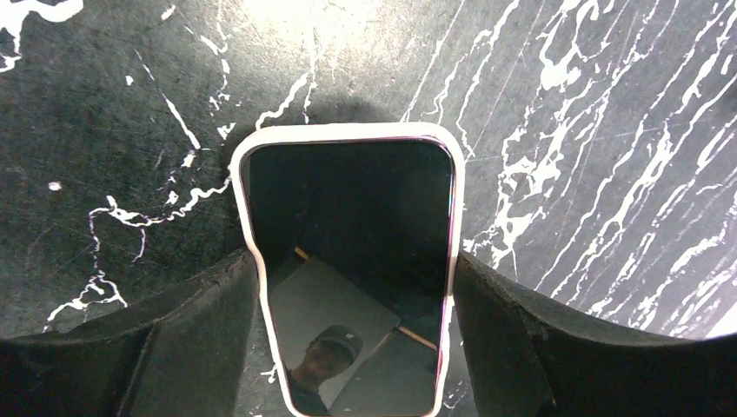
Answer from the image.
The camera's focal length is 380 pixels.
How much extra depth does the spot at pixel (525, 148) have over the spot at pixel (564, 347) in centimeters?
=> 11.9 centimeters
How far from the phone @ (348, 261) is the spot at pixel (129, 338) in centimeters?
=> 8.6 centimeters
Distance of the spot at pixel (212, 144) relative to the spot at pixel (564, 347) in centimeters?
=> 11.3 centimeters
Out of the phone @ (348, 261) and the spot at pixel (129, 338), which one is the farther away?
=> the phone @ (348, 261)
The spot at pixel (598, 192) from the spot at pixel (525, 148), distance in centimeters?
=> 8.2 centimeters
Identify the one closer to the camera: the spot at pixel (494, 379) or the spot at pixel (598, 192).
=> the spot at pixel (494, 379)
